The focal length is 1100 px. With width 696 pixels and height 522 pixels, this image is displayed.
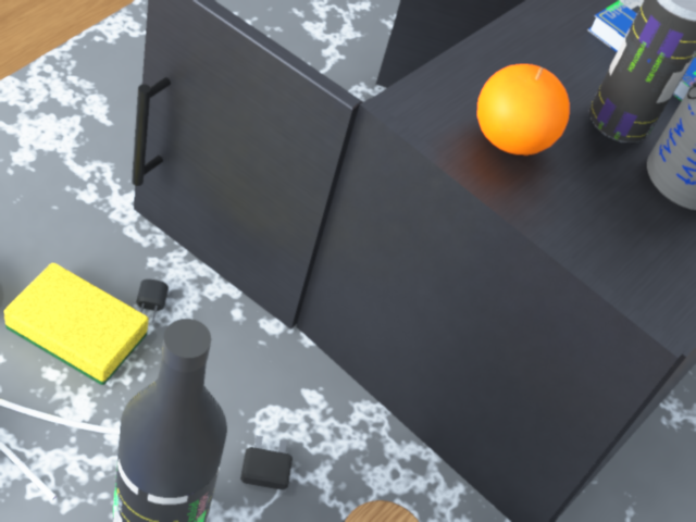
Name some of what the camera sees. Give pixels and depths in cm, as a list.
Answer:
- bottle (171, 436): 74.4 cm
- sponge (76, 323): 100.5 cm
- plug (152, 295): 105.2 cm

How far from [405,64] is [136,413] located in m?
0.666

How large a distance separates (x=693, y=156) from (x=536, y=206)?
0.120 m

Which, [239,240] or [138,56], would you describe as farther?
[138,56]

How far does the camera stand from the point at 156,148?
3.417 feet

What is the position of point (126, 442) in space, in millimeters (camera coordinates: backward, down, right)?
(-764, 126, -154)

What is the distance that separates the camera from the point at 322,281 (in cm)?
101.0

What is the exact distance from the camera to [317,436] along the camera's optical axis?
3.328 ft

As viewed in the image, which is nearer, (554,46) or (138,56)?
(554,46)

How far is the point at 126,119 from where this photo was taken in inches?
47.68

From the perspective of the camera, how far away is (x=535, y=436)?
910mm

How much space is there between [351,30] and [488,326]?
2.021 ft

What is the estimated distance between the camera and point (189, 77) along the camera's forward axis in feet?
3.107

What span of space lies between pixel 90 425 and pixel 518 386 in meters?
0.377

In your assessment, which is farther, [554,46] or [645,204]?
[554,46]

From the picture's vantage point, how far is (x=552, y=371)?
85.3 cm

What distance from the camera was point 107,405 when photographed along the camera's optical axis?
991 millimetres

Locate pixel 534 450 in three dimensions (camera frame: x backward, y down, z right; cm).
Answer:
(-92.1, 16.0, 15.7)
